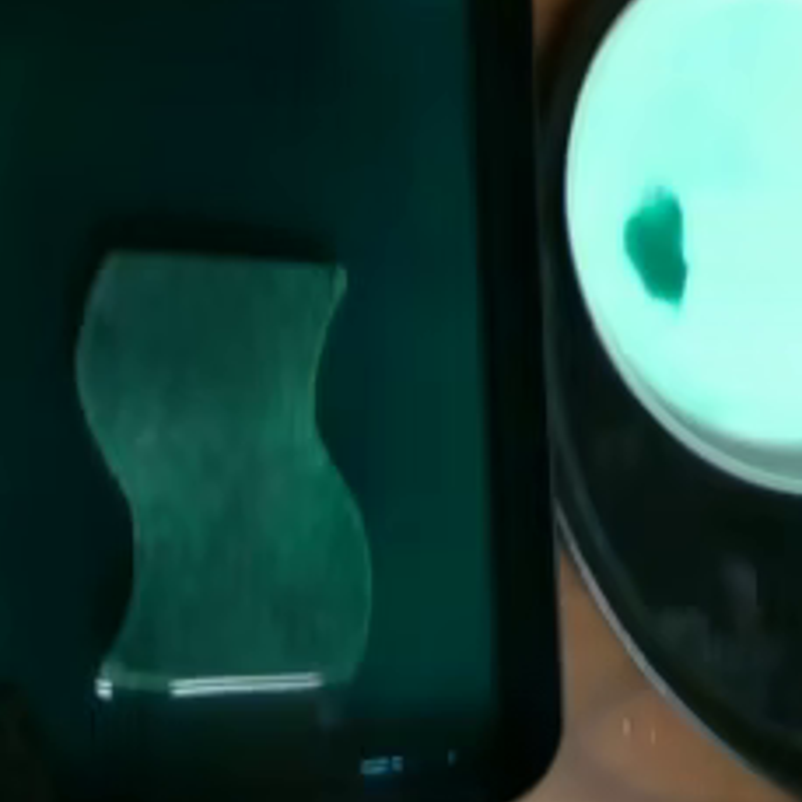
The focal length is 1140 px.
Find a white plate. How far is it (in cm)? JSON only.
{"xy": [793, 131], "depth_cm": 39.1}
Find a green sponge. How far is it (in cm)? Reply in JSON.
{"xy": [208, 323], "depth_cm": 30.2}
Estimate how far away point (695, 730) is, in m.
0.35
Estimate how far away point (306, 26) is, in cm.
34.6
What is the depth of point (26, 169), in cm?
31.8
